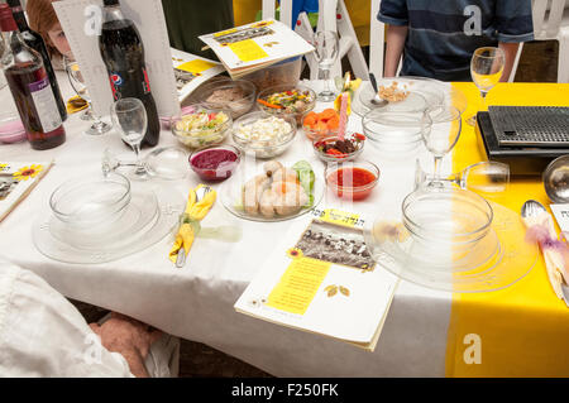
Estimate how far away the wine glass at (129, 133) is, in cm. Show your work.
Edges: (127, 97), (137, 178)
Actual span: about 20.1 cm
Span in the image = sqrt((137 - 127)^2 + (178 - 97)^2) = 82 px
Focal length: about 440 px
Distance from the camera = focal length * actual span / span in the image = 440 * 20.1 / 82 = 107.9 cm
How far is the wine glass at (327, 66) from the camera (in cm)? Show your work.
Edges: (326, 31), (326, 102)
Actual span: about 23.3 cm
Span in the image = 102 - 31 = 71 px
Distance from the camera = focal length * actual span / span in the image = 440 * 23.3 / 71 = 144.4 cm
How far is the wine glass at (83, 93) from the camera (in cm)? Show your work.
Edges: (64, 57), (105, 133)
Actual span: about 27.0 cm
Span in the image = sqrt((105 - 64)^2 + (133 - 57)^2) = 86 px
Distance from the camera = focal length * actual span / span in the image = 440 * 27.0 / 86 = 138.1 cm
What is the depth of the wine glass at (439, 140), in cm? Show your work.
Edges: (444, 105), (437, 185)
Actual span: about 18.4 cm
Span in the image = sqrt((444 - 437)^2 + (185 - 105)^2) = 80 px
Distance from the camera = focal length * actual span / span in the image = 440 * 18.4 / 80 = 101.2 cm
